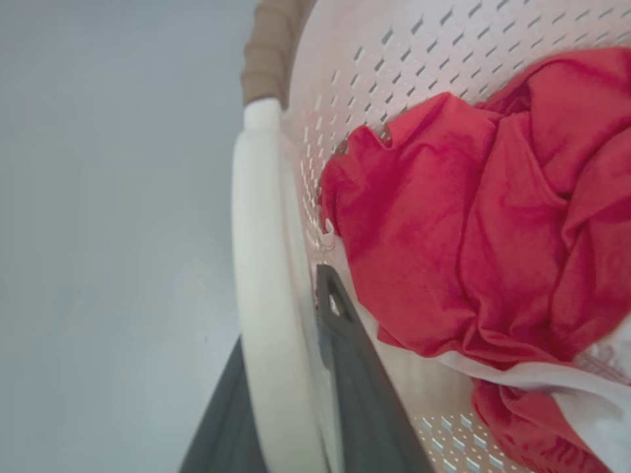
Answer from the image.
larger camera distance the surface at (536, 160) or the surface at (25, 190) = the surface at (25, 190)
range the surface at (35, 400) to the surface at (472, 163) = 299 mm
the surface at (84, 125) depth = 207 mm
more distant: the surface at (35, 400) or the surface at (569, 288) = the surface at (35, 400)
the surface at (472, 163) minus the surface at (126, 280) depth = -35 mm
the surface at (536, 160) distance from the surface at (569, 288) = 61 mm
